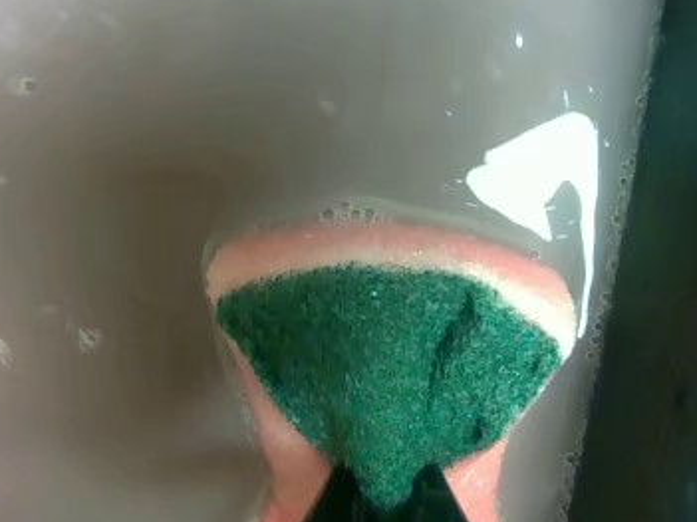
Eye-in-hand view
The surface at x=4, y=314 sits 11 cm from the camera.
Measured from the camera, the surface at x=155, y=417 is 11 cm away.
Taking depth into account, the surface at x=507, y=211 and the surface at x=4, y=314 are 8 cm apart.
The surface at x=507, y=211 appears at a camera distance of 11 cm.
The surface at x=340, y=18 and the surface at x=493, y=391 are 6 cm apart.
